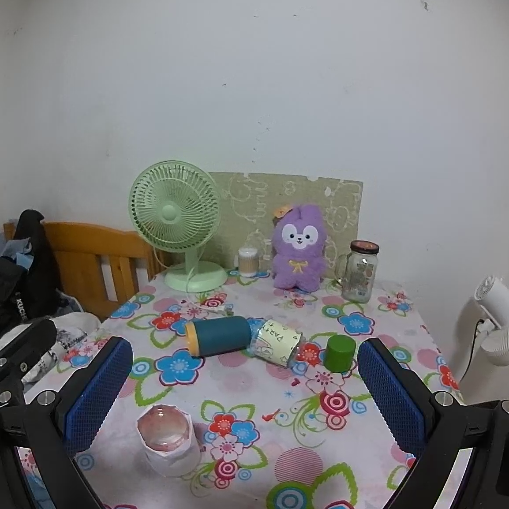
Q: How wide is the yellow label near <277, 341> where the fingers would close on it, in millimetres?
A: 62 millimetres
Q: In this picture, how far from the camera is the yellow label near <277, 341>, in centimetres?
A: 40.8 centimetres
